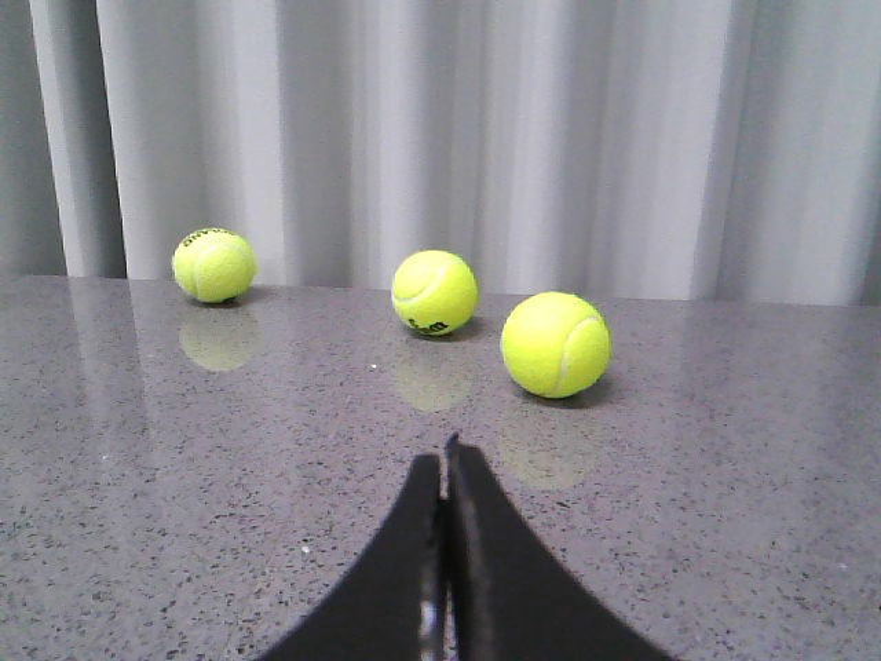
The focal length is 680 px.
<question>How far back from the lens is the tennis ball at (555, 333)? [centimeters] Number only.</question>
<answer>39.9</answer>
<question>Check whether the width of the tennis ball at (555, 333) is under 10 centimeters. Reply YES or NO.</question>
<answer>YES</answer>
